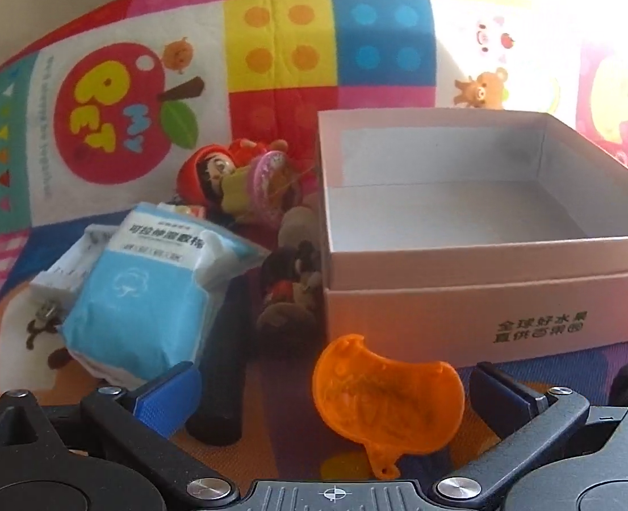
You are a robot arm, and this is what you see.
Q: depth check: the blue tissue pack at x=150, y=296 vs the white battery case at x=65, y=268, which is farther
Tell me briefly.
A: It would be the white battery case.
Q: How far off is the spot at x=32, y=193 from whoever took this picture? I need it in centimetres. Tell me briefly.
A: Roughly 32.8 centimeters from the viewpoint.
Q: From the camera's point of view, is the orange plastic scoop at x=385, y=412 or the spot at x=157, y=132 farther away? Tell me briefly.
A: Probably the spot at x=157, y=132.
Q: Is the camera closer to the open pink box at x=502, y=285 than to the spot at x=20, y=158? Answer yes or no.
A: Yes.
